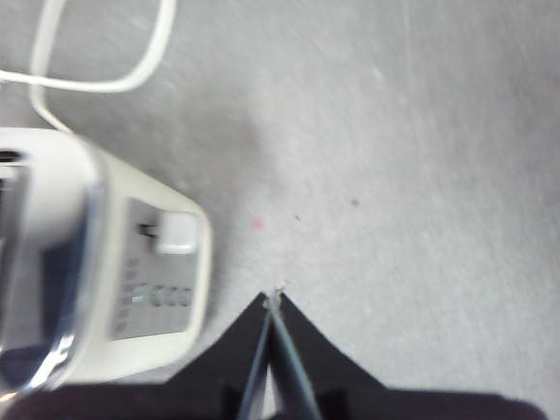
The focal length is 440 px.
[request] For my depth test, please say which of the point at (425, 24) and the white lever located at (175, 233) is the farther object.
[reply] The point at (425, 24)
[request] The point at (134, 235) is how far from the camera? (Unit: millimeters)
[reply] Approx. 261 mm
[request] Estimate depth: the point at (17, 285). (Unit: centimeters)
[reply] Approx. 22.9 cm
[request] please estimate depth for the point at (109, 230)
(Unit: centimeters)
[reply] Approx. 23.9 cm
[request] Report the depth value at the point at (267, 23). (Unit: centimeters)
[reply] Approx. 43.4 cm
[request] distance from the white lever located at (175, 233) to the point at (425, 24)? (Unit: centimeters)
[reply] Approx. 29.6 cm
